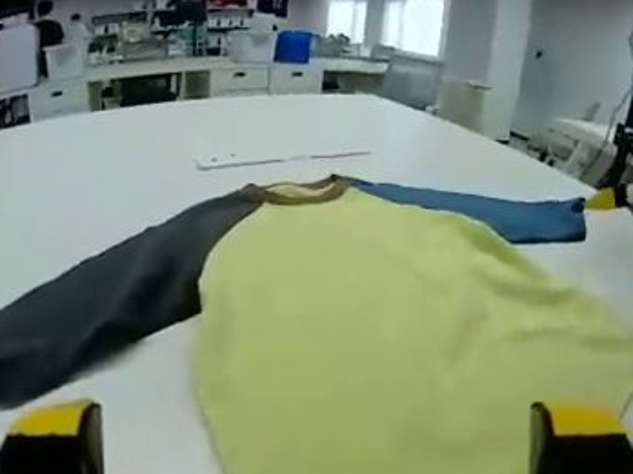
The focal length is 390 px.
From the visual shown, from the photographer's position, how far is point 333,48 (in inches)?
194.51

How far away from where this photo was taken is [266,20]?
2.41m

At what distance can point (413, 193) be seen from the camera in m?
0.51

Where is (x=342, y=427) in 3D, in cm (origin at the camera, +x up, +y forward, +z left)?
(-10.8, 19.8, -1.5)

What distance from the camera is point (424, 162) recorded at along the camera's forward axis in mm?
654

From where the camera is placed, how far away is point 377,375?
0.771 ft

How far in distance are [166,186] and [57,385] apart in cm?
33.3

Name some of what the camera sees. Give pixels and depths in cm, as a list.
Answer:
- pale strip [281,158]: 59.8 cm

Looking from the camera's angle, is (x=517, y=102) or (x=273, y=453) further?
(x=517, y=102)

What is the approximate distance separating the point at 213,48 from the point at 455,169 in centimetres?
543.4

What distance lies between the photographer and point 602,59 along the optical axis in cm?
340.3

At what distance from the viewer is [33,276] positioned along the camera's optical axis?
0.28 metres

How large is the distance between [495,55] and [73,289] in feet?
15.54

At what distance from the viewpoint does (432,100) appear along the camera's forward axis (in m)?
2.64

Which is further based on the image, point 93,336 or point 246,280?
point 246,280

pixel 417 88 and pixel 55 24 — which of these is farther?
pixel 55 24

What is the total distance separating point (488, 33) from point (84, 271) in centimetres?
475.7

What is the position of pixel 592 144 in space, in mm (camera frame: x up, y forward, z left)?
(545, 1748, -1589)
